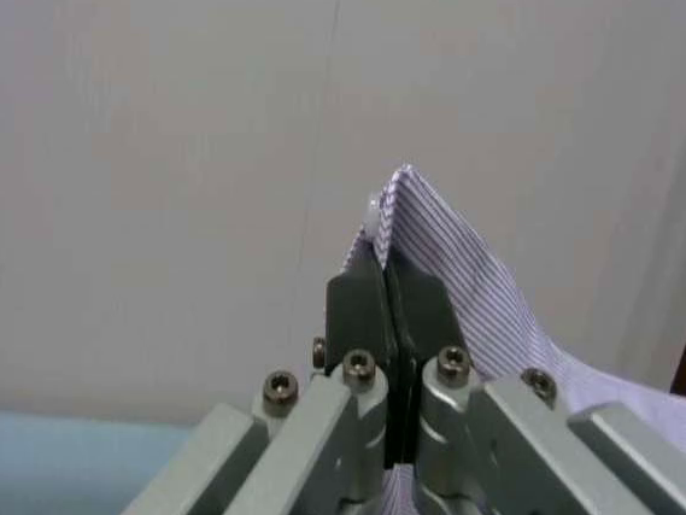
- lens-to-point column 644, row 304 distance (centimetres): 77.9
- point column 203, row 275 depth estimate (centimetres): 57.2
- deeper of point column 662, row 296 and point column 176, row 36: point column 662, row 296
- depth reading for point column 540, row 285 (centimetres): 71.1
